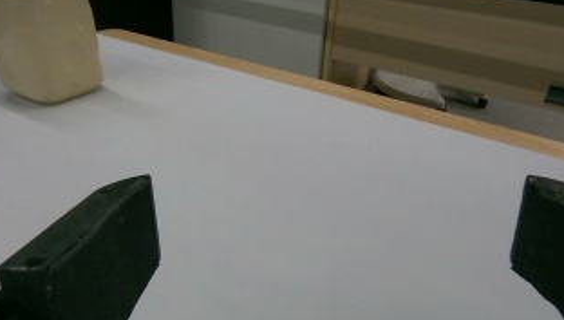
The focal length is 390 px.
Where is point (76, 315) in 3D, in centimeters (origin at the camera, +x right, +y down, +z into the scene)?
(-3.4, 2.6, 6.5)

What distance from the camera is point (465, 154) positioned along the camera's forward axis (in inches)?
14.97

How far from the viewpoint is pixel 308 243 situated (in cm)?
26.2

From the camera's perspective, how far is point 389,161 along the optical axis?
359mm

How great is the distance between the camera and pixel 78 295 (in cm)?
6.6

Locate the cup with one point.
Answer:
[38, 35]

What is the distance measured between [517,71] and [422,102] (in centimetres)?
62.7

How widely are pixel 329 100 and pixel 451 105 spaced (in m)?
1.806

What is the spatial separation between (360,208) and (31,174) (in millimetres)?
256

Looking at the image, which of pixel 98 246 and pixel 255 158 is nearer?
pixel 98 246

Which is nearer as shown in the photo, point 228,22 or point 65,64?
point 65,64

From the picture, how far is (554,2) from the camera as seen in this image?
35.81 inches

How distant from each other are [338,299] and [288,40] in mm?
1549

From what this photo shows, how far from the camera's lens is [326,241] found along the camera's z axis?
265mm

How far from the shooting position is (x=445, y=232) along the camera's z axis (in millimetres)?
279

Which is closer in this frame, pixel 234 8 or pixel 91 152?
pixel 91 152

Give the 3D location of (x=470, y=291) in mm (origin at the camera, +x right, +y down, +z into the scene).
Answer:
(116, 81, 233)

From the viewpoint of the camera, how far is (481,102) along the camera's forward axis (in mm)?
2122
